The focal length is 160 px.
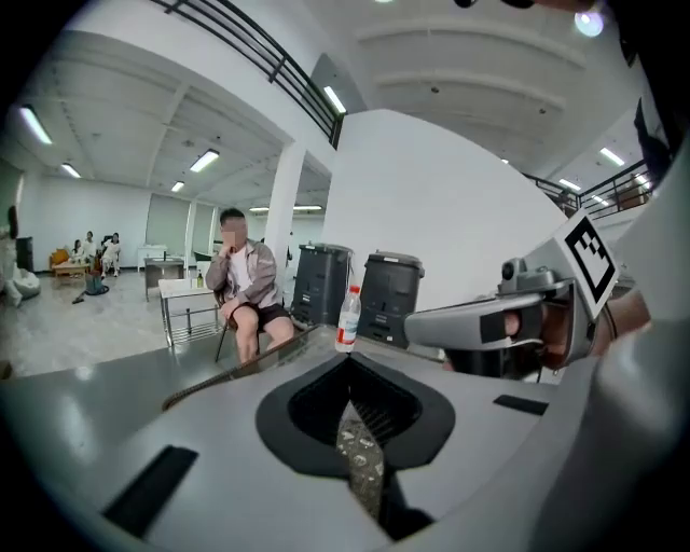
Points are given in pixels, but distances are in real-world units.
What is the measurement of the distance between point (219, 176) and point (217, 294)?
3987mm

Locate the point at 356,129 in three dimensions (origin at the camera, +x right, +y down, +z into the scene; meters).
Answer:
(0.189, -2.588, 2.338)

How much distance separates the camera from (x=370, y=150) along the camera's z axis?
2.25 m

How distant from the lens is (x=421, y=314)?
4.66 inches

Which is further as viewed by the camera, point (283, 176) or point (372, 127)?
point (372, 127)

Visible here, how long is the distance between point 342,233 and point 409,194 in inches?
44.60

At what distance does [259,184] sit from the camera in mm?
3696

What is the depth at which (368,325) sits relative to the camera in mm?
1563

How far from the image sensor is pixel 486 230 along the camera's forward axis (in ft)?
5.52

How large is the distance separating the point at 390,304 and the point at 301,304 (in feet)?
3.35

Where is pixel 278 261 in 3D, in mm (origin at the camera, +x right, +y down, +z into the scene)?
(-831, -169, 1937)

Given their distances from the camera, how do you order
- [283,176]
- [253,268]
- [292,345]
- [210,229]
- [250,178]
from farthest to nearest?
[210,229] → [250,178] → [283,176] → [253,268] → [292,345]

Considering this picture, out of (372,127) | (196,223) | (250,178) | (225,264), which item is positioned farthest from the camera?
(196,223)

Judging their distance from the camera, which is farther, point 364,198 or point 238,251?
point 364,198

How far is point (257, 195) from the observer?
4.46 m

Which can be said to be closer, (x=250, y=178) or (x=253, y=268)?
(x=253, y=268)

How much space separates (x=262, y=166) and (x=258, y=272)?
2825 mm

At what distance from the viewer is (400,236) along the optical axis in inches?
83.92

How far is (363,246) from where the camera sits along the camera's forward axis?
7.687 ft

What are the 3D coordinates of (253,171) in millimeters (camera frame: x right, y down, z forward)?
(-1875, -2112, 2757)

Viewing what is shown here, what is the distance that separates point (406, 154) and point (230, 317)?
2.86 metres

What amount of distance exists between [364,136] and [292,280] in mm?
4181

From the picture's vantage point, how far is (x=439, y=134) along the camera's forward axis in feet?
5.88
